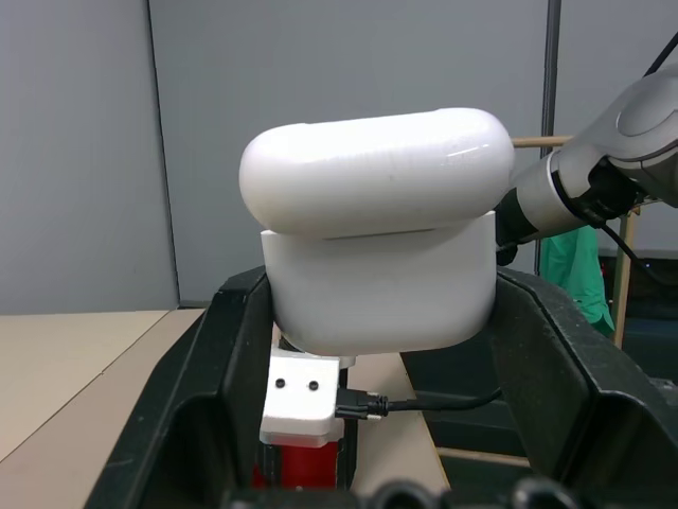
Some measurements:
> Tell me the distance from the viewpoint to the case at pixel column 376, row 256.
Close to 8.6cm.
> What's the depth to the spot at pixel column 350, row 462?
I'd estimate 26.8cm.
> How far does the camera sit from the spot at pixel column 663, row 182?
Estimated at 26.4cm.
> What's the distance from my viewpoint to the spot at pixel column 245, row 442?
Close to 6.9cm.
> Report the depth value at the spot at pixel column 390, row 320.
It's 9.0cm away.
